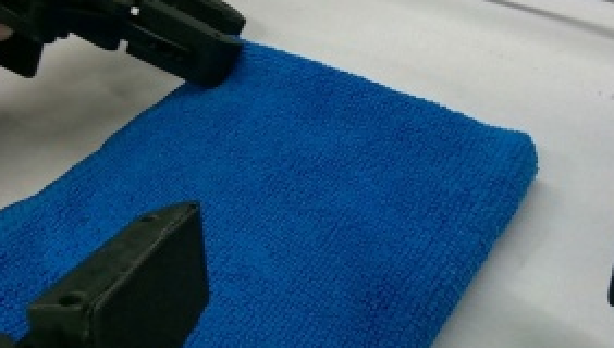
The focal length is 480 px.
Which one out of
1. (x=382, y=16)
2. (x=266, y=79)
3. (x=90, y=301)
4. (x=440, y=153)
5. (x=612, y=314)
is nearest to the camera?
(x=90, y=301)

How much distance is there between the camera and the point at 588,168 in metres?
0.145

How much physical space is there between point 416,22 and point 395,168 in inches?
3.72

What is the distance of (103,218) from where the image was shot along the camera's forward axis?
0.176 meters

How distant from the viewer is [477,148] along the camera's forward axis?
0.144 metres

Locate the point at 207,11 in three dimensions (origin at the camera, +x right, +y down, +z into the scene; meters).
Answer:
(-0.043, -0.072, 0.220)

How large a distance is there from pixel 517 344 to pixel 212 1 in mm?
186

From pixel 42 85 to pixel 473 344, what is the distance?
250mm

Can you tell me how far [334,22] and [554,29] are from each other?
0.329 ft

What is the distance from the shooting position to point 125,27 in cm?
18.7

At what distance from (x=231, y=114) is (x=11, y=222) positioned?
8.4 centimetres

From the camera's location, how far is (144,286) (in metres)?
0.074

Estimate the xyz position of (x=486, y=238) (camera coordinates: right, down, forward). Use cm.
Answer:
(5.2, 1.8, 13.0)

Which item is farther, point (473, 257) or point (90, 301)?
point (473, 257)

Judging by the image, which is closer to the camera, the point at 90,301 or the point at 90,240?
the point at 90,301

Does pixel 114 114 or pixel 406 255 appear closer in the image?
pixel 406 255

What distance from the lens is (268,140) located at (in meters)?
0.177

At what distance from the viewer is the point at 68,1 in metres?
0.170

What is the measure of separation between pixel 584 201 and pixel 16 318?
172mm

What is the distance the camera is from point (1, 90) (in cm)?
27.6

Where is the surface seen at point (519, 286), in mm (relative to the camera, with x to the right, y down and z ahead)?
(61, 33, 130)

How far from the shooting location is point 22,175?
8.87 inches

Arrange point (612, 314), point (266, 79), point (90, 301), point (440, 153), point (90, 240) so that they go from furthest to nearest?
1. point (266, 79)
2. point (90, 240)
3. point (440, 153)
4. point (612, 314)
5. point (90, 301)
